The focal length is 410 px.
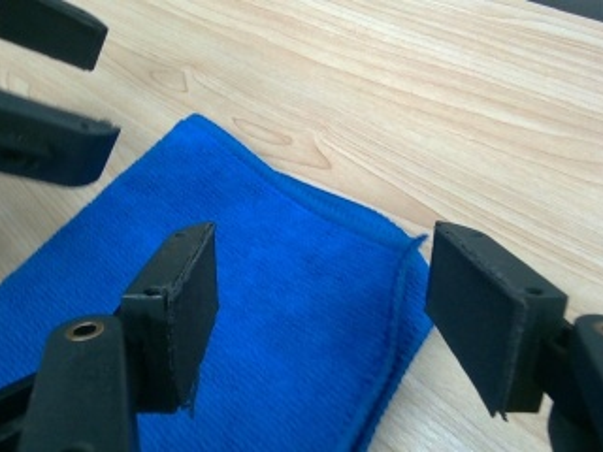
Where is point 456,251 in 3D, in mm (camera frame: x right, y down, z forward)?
(33, 5, 88)

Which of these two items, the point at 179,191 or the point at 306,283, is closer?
the point at 306,283

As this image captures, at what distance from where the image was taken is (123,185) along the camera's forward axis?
18.3cm

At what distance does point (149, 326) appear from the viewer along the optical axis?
67mm

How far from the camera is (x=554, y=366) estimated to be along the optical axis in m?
0.068

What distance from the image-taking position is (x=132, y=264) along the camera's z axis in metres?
0.166

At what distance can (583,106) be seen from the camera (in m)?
0.215

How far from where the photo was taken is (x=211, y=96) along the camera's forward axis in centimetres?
22.9

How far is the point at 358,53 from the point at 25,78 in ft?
0.671

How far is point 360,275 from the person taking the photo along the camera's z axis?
0.525ft

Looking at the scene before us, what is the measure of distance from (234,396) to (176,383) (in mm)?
77

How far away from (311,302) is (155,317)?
96mm

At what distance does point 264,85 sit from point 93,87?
4.03 inches

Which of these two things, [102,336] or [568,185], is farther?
[568,185]

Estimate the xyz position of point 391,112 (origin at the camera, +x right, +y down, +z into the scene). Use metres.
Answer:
(0.047, -0.060, 0.218)

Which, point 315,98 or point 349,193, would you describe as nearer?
point 349,193

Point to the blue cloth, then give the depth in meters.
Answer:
(268,311), 0.156 meters

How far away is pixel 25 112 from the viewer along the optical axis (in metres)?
0.118
